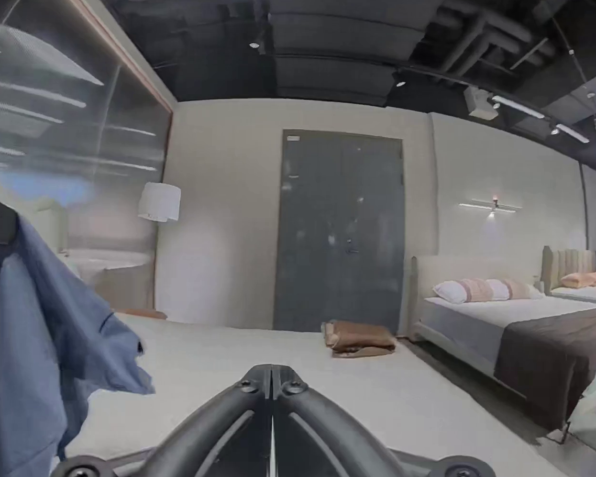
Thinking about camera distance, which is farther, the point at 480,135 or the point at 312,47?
the point at 480,135

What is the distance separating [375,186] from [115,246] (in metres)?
2.783

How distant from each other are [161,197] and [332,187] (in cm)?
181.2

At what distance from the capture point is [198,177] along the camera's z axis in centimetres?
296.3

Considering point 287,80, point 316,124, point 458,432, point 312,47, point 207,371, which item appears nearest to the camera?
point 458,432

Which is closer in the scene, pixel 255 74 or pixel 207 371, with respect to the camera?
pixel 207 371

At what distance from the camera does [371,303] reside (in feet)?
9.767

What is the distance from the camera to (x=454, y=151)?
3.119 meters

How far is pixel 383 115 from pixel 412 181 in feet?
3.001

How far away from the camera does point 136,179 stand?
7.760 ft

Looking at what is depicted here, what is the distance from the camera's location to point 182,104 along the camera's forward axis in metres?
3.043

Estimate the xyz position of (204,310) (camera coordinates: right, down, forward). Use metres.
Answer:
(-1.026, 0.800, 2.825)

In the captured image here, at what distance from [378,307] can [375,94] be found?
2.515m

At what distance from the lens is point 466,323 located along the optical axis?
1873 mm

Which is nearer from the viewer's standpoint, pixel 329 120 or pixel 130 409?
pixel 130 409

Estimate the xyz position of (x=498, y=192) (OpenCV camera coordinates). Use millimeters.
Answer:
(2771, -651, 3095)

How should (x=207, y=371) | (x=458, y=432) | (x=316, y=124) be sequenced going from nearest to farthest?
(x=458, y=432) → (x=207, y=371) → (x=316, y=124)

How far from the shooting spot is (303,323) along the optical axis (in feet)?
9.581

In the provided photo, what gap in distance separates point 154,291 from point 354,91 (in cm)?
331.2

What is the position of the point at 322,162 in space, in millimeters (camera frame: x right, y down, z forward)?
(283, -867, 3049)

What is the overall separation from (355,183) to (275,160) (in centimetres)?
94.2

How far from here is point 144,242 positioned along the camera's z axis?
2.565m

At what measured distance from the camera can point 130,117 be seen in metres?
2.125
